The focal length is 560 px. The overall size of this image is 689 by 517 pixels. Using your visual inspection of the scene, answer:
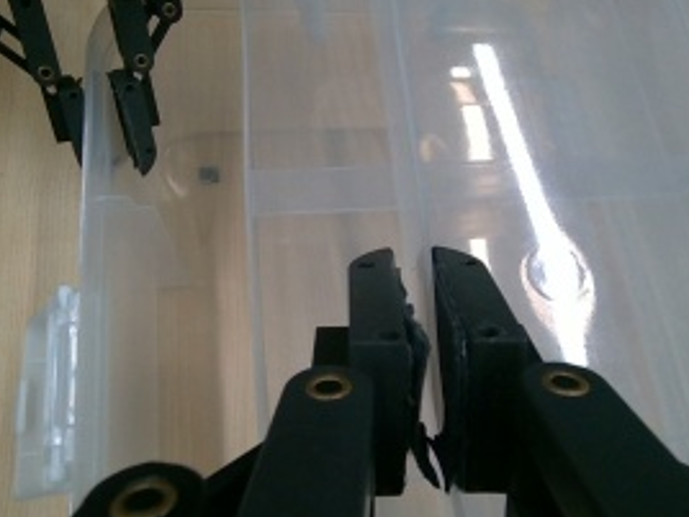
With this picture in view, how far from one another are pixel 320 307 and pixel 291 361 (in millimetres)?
32

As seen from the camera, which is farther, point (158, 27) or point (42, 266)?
point (42, 266)

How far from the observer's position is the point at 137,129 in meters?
0.227

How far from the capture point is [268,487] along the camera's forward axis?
5.5 cm

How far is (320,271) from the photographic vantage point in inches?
11.98

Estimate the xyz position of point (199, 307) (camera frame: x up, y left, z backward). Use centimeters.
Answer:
(-2.5, 7.5, -29.3)

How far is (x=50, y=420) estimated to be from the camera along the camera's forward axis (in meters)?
0.180

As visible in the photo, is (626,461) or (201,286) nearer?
(626,461)

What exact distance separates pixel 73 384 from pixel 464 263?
0.141 m

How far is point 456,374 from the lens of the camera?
79 mm

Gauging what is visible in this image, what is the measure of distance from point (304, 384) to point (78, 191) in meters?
0.280

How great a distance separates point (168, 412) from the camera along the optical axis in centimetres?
27.3

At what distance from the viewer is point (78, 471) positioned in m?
0.172

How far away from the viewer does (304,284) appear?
0.988 ft

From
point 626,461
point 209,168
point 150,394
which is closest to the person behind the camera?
point 626,461

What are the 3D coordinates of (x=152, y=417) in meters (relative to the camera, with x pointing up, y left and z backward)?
(-0.076, 0.091, -0.271)

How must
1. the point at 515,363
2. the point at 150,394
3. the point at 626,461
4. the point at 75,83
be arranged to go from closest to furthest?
the point at 626,461 → the point at 515,363 → the point at 75,83 → the point at 150,394

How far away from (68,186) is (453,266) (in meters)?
0.271

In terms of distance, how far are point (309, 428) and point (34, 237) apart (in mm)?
282

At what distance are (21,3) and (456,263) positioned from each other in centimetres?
18.2

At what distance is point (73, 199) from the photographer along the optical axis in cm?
30.6

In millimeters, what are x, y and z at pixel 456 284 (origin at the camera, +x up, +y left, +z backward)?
(-4, -19, -92)

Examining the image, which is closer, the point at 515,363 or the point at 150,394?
the point at 515,363
